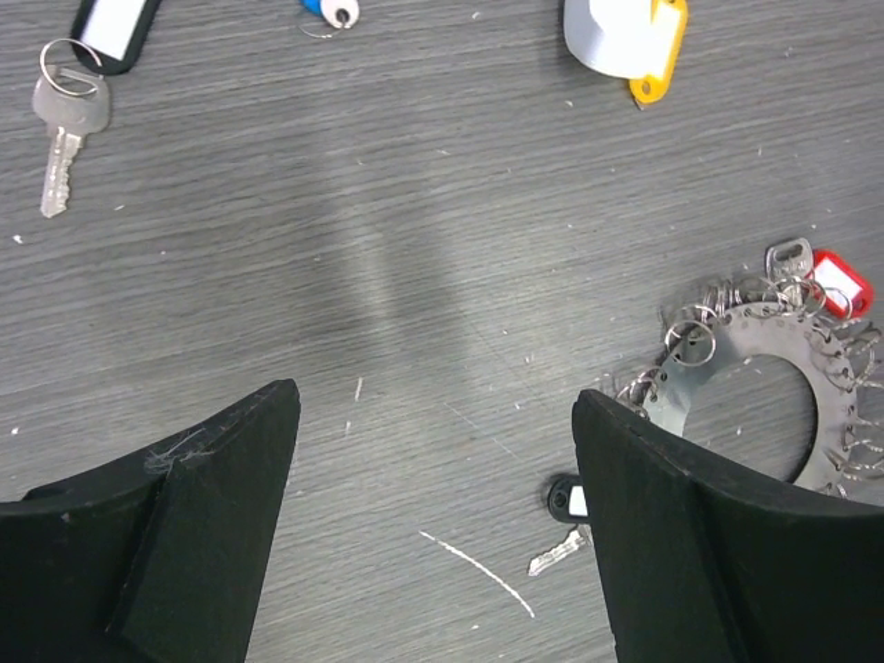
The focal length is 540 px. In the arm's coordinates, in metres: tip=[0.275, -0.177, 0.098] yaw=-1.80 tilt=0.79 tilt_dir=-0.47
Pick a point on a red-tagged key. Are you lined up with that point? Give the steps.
Red-tagged key: at (848, 290)
Where the gripper would land if it went straight down: (389, 350)
Offset right in the picture ≈ 0.242 m
Offset up in the picture ≈ 0.026 m
Picture right, in the arm's axes = (cos(yaw), sin(yaw)) = (cos(-1.80), sin(-1.80)) = (-0.227, -0.974)
Picture up, in the arm's axes = (-sin(yaw), cos(yaw)) = (0.974, -0.227)
Move = offset right · picture right + offset up · picture up = 0.242 · (-0.227, -0.974) + 0.026 · (0.974, -0.227) = (-0.030, -0.242) m
Goal = tip + move = (0.275, -0.177) + (-0.030, -0.242) = (0.245, -0.419) m
Distance to move = √((-0.030)² + (-0.242)²) = 0.244 m
Lined up (within 0.02 m)? 0.244 ≥ 0.02, so no
